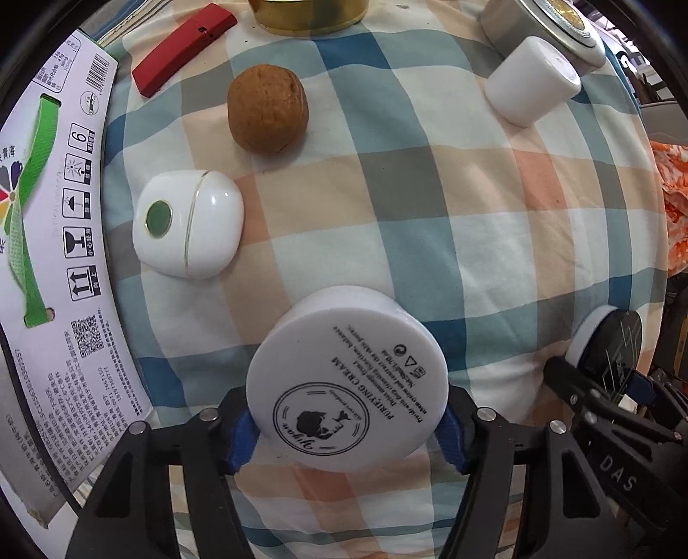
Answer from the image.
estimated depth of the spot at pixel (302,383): 8.8 centimetres.
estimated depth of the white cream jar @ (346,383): 8.8 centimetres.
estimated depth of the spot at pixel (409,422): 9.2 centimetres.
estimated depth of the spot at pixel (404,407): 9.0 centimetres.
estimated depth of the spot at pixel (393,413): 9.1 centimetres.
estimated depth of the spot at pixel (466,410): 9.2 centimetres.
